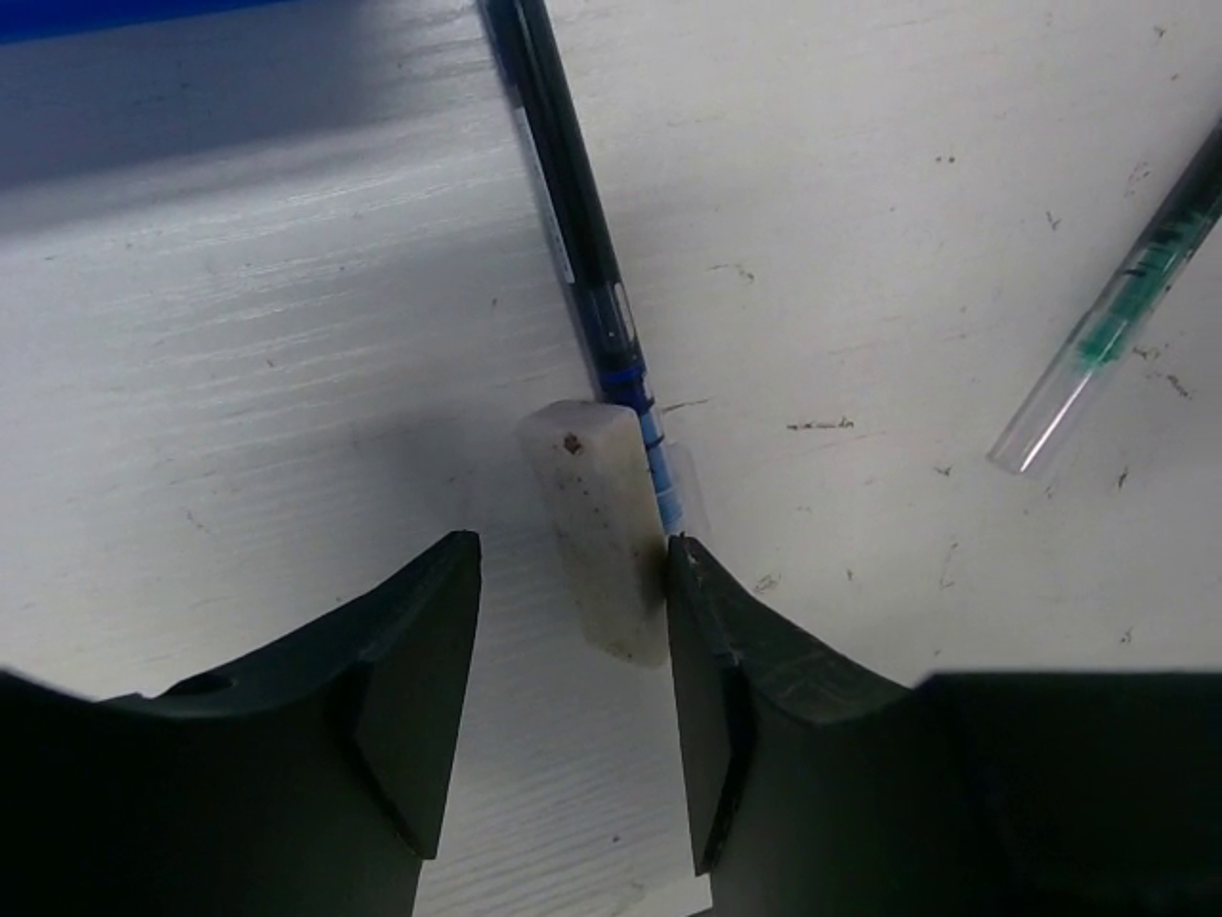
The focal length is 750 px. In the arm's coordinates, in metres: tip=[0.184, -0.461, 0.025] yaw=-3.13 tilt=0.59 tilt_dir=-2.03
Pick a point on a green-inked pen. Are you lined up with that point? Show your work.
Green-inked pen: pixel (1190, 211)
Where the gripper would land: (568, 548)
Offset right in the image ≈ 0.138 m
Offset up in the image ≈ 0.062 m
Image right, in the arm's axes = (cos(yaw), sin(yaw)) = (cos(-3.13), sin(-3.13)) = (-1.000, -0.012)
Image up, in the arm's axes = (-sin(yaw), cos(yaw)) = (0.012, -1.000)
Move = offset right × image right + offset up × image up = 0.138 × (-1.000, -0.012) + 0.062 × (0.012, -1.000) = (-0.137, -0.064) m
Goal = tip + move = (0.184, -0.461) + (-0.137, -0.064) = (0.047, -0.525) m
Distance to move = √((-0.137)² + (-0.064)²) = 0.151 m
Lined up (within 0.02 m)? 0.151 ≥ 0.02, so no
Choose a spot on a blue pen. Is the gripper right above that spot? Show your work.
Blue pen: pixel (520, 29)
Where the gripper would land: (568, 548)
Offset right in the image ≈ -0.006 m
Offset up in the image ≈ 0.091 m
Image right, in the arm's axes = (cos(yaw), sin(yaw)) = (cos(-3.13), sin(-3.13)) = (-1.000, -0.012)
Image up, in the arm's axes = (-sin(yaw), cos(yaw)) = (0.012, -1.000)
Move = offset right × image right + offset up × image up = -0.006 × (-1.000, -0.012) + 0.091 × (0.012, -1.000) = (0.007, -0.091) m
Goal = tip + move = (0.184, -0.461) + (0.007, -0.091) = (0.191, -0.552) m
Distance to move = √(0.007² + (-0.091)²) = 0.091 m
Lined up (within 0.02 m)? 0.091 ≥ 0.02, so no
